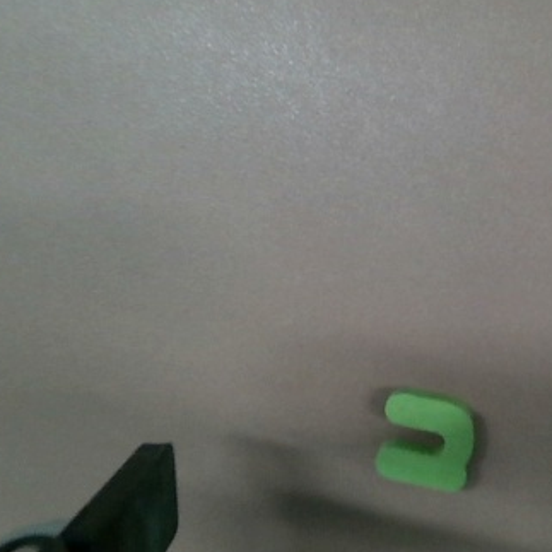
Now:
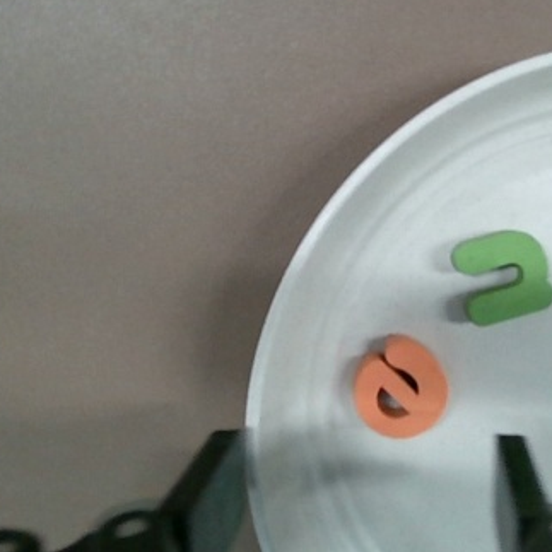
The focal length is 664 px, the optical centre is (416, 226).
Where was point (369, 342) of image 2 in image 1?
out of view
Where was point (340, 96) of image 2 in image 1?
out of view
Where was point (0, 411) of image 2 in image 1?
out of view
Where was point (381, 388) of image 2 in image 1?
out of view
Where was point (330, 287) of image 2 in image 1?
out of view
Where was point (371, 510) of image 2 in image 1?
out of view
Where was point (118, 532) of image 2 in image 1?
on the gripper
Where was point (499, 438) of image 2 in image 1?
on the gripper
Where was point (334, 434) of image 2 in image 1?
out of view
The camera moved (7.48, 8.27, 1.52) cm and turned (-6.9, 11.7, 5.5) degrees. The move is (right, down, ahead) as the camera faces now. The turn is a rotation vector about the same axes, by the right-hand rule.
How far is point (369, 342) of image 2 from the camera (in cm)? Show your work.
Match in image 1: out of view, so can't triangulate
Estimated depth: about 17.8 cm
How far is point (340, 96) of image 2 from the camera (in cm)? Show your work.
Match in image 1: out of view, so can't triangulate
Estimated depth: about 17.9 cm
